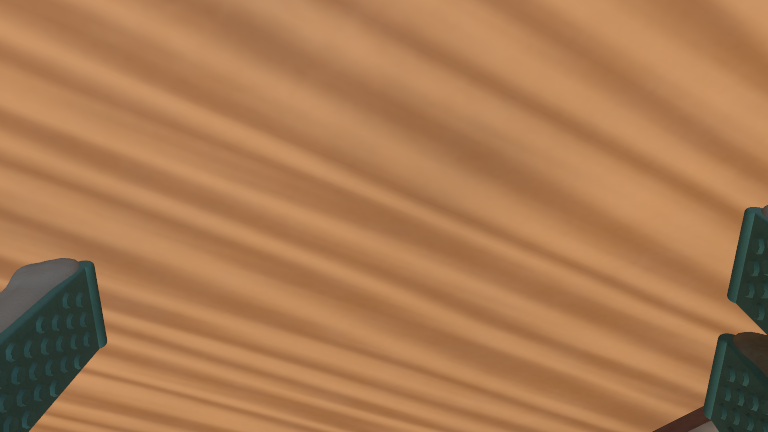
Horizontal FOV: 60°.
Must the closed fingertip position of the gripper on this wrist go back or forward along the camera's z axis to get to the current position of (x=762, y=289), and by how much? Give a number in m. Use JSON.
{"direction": "back", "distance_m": 0.017}

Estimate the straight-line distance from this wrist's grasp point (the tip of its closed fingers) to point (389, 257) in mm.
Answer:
400

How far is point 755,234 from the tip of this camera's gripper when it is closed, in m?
0.06

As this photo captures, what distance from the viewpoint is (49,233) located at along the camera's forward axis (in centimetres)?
50.4

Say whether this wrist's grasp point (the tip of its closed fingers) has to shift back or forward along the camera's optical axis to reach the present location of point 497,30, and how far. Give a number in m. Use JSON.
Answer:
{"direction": "forward", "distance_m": 0.249}

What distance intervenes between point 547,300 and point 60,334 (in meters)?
0.50

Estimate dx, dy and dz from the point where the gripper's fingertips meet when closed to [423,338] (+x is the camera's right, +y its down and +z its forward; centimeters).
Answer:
(3.2, 9.6, 48.8)

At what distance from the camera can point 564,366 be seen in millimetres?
657

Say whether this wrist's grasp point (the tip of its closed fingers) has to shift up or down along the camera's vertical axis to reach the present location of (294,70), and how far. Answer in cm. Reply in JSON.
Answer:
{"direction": "up", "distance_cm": 10.5}

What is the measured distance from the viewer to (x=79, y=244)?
514 mm

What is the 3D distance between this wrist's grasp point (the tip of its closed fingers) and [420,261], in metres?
0.41

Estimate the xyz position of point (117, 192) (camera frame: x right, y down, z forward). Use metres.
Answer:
(-0.189, -0.017, 0.472)

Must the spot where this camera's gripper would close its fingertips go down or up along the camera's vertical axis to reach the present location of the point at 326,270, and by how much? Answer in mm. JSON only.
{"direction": "down", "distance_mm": 27}

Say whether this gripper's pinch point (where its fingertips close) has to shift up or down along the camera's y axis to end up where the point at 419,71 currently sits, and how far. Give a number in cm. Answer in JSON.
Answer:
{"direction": "up", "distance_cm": 10.4}

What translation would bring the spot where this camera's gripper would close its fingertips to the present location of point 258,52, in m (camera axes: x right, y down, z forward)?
(-0.078, -0.113, 0.258)

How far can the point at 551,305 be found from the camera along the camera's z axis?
1.900ft

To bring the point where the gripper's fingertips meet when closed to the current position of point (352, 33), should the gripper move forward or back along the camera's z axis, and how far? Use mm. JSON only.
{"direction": "forward", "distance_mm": 250}

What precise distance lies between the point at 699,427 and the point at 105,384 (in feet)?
7.91

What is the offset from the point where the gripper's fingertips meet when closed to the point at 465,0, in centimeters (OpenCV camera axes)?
(4.0, -13.6, 23.5)

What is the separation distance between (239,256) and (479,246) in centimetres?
18.9
